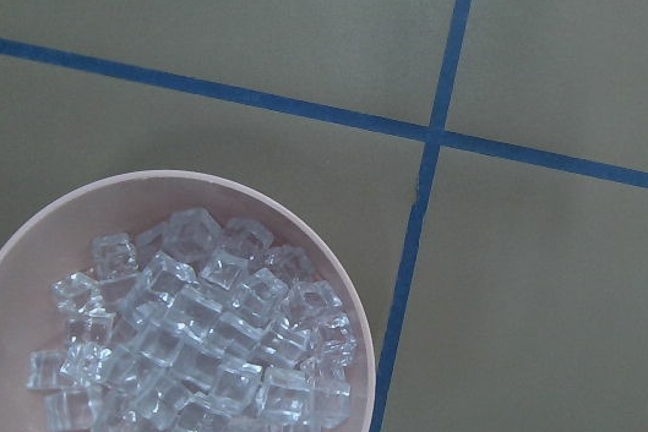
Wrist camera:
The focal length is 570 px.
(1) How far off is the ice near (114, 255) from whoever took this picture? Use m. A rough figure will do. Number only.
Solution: 0.32
